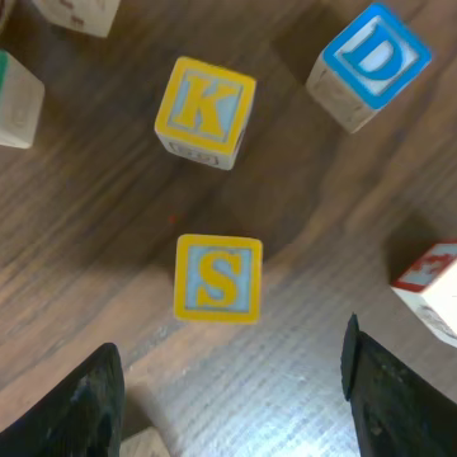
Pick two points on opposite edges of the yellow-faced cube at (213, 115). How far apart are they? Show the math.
Real span ≈ 3.2 cm
Opposite edges: (162, 99), (246, 126)
Apparent span = √((246 - 162)² + (126 - 99)²) = 88 px
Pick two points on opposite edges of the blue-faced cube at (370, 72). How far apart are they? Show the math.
Real span ≈ 2.9 cm
Opposite edges: (338, 37), (393, 97)
Apparent span = √((393 - 338)² + (97 - 37)²) = 81 px
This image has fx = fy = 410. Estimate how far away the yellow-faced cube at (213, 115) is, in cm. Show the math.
Distance = focal length × real span / apparent span = 410 × 3.2 / 88 = 14.9 cm
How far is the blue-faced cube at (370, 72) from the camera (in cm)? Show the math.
Distance = focal length × real span / apparent span = 410 × 2.9 / 81 = 14.7 cm
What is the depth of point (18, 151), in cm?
17.9
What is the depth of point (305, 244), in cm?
17.5
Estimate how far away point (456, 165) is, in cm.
17.6
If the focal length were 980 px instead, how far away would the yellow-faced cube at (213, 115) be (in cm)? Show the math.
Distance = focal length × real span / apparent span = 980 × 3.2 / 88 = 35.6 cm
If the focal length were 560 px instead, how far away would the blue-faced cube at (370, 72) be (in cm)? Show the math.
Distance = focal length × real span / apparent span = 560 × 2.9 / 81 = 20.0 cm
